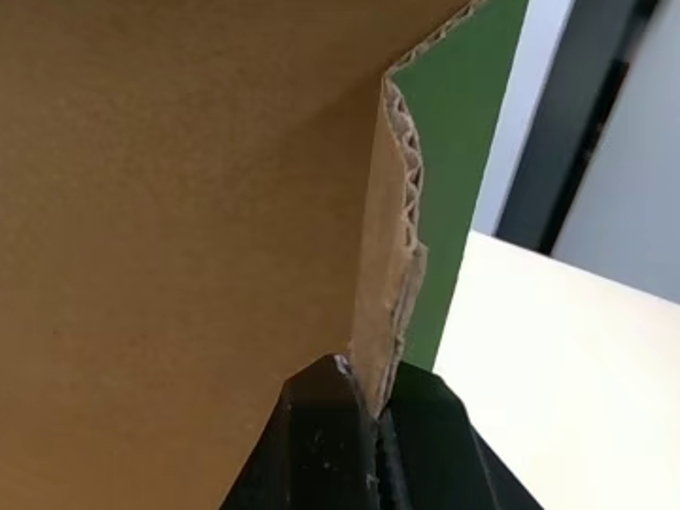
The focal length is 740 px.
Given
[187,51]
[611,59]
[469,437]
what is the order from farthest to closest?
[611,59] > [187,51] > [469,437]

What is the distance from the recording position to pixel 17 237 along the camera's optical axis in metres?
0.141

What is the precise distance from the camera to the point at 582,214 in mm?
793

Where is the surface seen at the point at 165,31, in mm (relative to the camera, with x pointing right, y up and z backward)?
(-27, 34, -113)

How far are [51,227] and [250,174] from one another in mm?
45

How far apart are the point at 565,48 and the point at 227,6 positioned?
671 millimetres

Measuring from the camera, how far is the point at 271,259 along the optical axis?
4.81 inches

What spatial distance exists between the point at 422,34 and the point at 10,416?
12.6 centimetres

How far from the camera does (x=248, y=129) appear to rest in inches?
4.49

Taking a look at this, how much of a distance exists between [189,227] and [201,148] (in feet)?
0.048

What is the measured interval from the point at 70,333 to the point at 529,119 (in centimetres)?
67.1

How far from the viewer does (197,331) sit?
0.439 ft

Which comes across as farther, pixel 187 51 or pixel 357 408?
pixel 187 51

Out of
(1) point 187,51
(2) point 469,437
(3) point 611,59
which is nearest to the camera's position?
(2) point 469,437

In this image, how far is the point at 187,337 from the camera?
135 mm

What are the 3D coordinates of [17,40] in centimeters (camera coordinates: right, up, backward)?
(-5.5, 3.6, -12.4)

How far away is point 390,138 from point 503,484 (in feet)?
0.126

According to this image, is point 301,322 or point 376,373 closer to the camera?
point 376,373

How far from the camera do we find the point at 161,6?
0.367 ft

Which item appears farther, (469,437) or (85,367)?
(85,367)

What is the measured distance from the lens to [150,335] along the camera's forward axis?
139mm

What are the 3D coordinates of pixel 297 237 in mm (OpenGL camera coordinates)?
(-7, 3, -118)

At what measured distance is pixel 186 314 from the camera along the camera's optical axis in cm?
13.4
